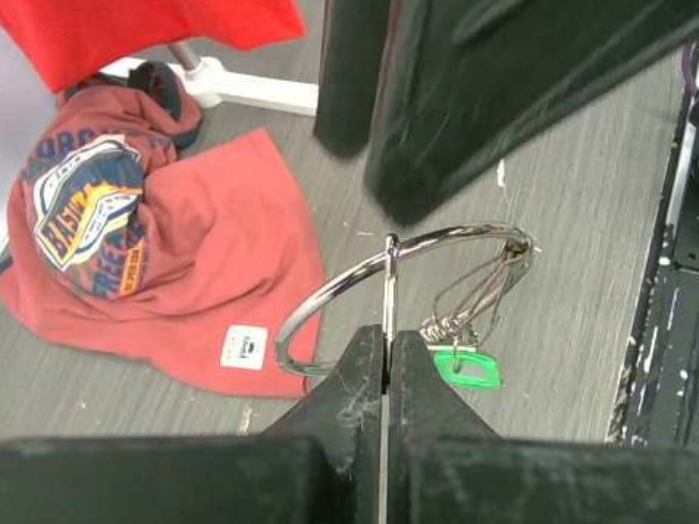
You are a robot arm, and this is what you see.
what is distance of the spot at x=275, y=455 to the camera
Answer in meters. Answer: 0.035
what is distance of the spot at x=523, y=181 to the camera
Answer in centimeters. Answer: 55.9
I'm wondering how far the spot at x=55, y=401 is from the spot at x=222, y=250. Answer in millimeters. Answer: 239
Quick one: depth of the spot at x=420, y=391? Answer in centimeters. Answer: 9.8
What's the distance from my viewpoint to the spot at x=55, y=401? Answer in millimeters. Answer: 612
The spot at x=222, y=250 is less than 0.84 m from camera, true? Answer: Yes
